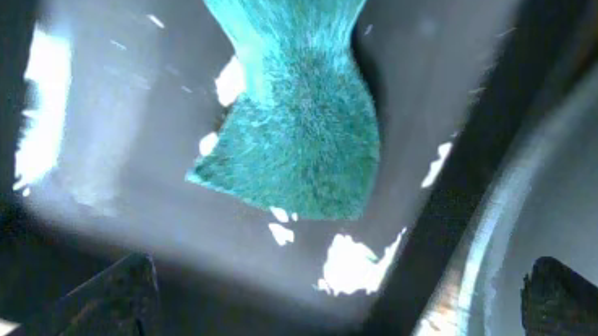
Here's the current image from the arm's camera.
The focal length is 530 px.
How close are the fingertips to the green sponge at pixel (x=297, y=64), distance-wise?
About 0.098 m.

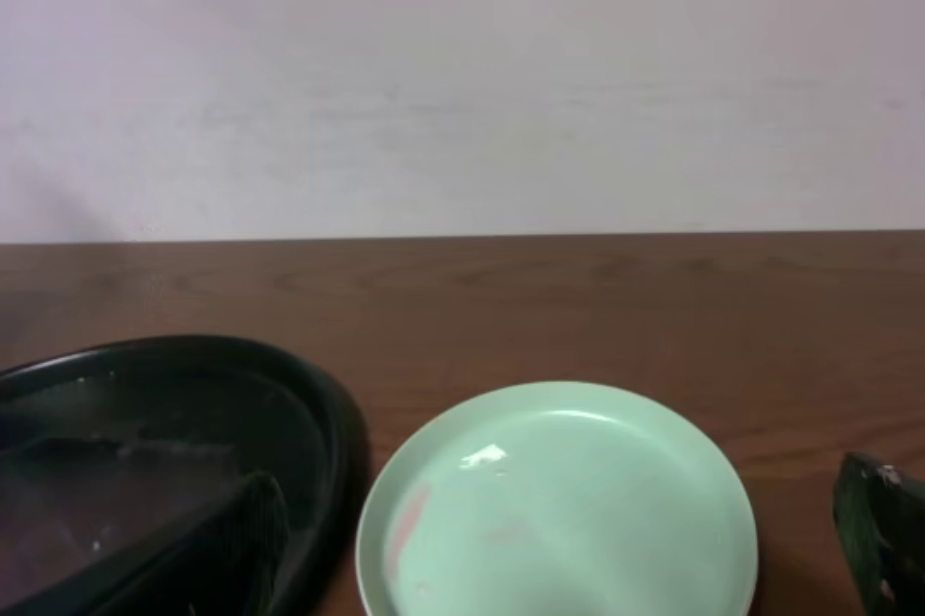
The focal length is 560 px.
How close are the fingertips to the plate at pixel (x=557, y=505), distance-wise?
About 0.210 m.

